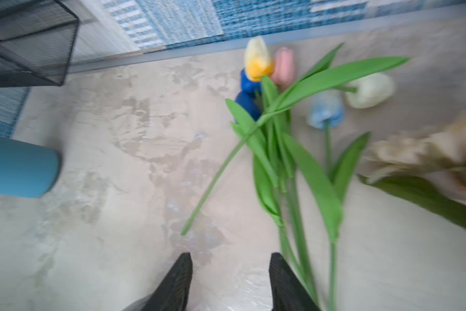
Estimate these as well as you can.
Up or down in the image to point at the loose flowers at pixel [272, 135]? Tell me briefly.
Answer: Looks like up.
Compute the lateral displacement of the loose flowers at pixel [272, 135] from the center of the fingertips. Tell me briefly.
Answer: Looks like 49 millimetres right.
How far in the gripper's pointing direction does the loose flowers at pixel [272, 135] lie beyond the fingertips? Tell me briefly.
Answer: About 133 millimetres.
